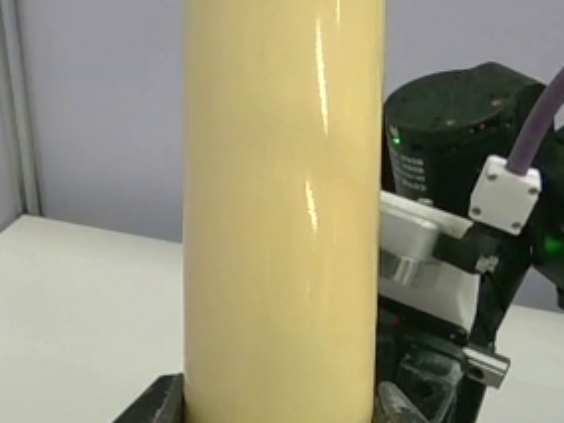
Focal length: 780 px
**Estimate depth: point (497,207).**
Roughly 32.8 centimetres.

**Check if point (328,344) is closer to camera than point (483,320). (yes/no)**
Yes.

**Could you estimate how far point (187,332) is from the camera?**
Roughly 12.5 centimetres.

